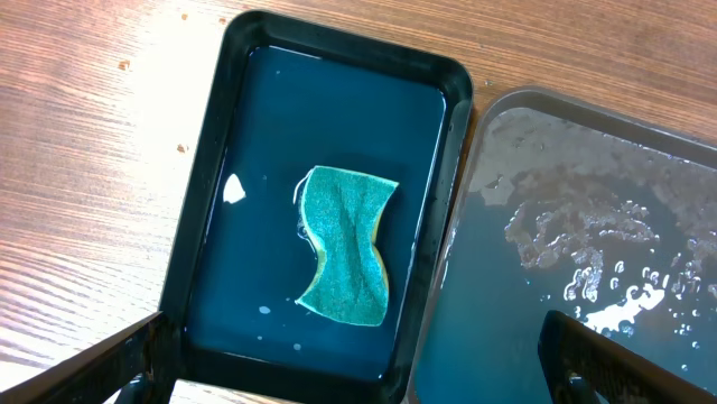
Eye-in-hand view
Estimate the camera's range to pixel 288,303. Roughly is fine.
Approx. 0.30 m.
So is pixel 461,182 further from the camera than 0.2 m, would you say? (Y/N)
Y.
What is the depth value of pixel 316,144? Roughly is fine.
Approx. 0.30 m.
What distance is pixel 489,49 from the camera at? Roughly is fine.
Approx. 0.31 m.
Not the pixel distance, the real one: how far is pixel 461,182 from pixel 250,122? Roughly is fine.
Approx. 0.18 m.
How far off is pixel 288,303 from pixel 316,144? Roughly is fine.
Approx. 0.13 m.
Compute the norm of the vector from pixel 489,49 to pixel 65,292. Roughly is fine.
Approx. 0.41 m.
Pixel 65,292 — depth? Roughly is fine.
Approx. 0.29 m.
